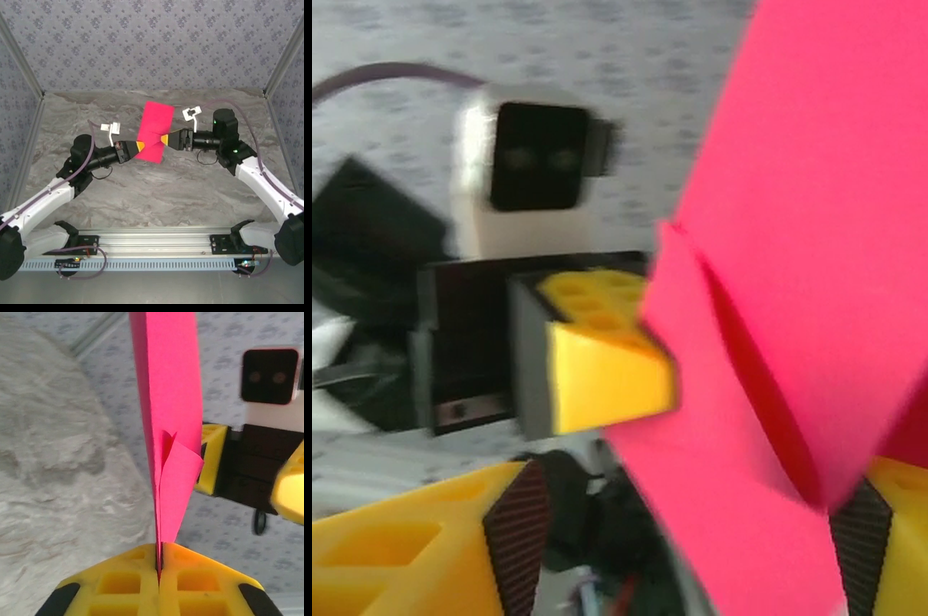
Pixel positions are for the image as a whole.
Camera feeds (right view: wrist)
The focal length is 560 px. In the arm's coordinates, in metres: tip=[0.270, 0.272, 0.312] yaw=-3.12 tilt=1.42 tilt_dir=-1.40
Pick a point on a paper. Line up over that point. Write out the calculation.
Paper: at (910, 142)
Spot straight below the gripper: (810, 548)
Error right in the picture ~ 0.059 m
Error up in the picture ~ 0.019 m
Picture right, in the arm's axes = (cos(yaw), sin(yaw)) = (cos(-3.12), sin(-3.12)) = (-1.000, -0.022)
Picture up, in the arm's axes = (-sin(yaw), cos(yaw)) = (0.022, -1.000)
Move = error right * picture right + error up * picture up = 0.059 * (-1.000, -0.022) + 0.019 * (0.022, -1.000) = (-0.059, -0.020) m
Target = tip + move = (0.270, 0.272) + (-0.059, -0.020) = (0.211, 0.252) m
Length of the move = sqrt((-0.059)**2 + (-0.020)**2) = 0.062 m
Lined up already (within 0.02 m)? 0.062 >= 0.02, so no
